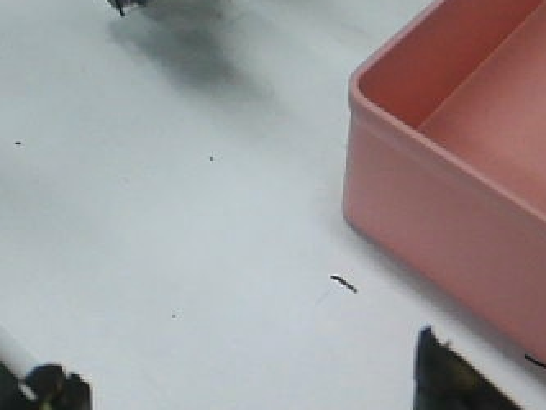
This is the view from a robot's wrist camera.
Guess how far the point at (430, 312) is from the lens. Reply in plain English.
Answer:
The z-distance from the camera to the point at (430, 312) is 40.4 cm.
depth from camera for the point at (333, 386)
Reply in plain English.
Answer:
Relative to the camera, the point at (333, 386) sits at a depth of 37.9 cm.
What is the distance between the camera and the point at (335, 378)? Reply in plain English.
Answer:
Looking through the camera, the point at (335, 378) is about 38.1 cm away.
